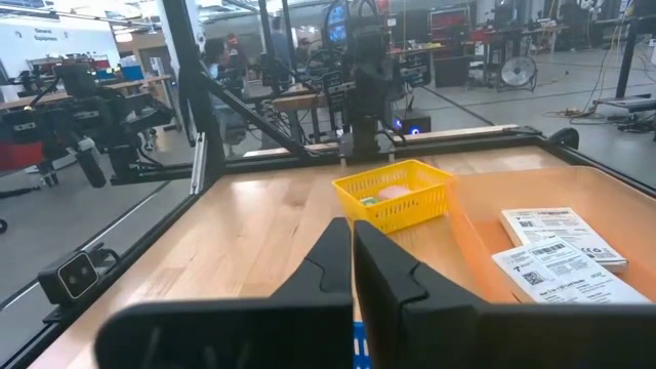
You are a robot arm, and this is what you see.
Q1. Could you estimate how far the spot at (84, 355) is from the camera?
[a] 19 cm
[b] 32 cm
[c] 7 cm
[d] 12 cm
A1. [b]

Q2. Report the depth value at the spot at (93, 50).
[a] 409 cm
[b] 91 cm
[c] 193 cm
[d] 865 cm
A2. [a]

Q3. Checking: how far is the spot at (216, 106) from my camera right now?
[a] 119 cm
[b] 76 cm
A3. [b]

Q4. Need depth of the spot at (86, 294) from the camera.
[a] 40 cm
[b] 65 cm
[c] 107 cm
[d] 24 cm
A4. [a]

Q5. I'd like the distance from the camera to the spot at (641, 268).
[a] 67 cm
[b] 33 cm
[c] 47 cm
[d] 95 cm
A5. [b]

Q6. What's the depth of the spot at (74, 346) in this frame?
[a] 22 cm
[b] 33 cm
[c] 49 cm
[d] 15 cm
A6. [b]

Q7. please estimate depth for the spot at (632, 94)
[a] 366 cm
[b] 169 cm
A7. [a]

